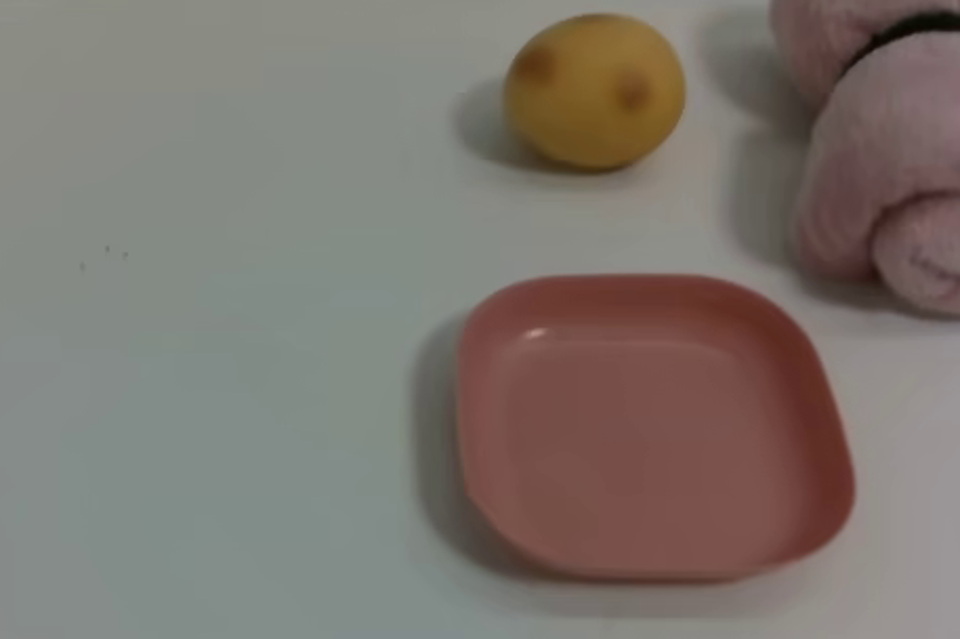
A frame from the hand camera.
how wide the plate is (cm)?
13.4 centimeters

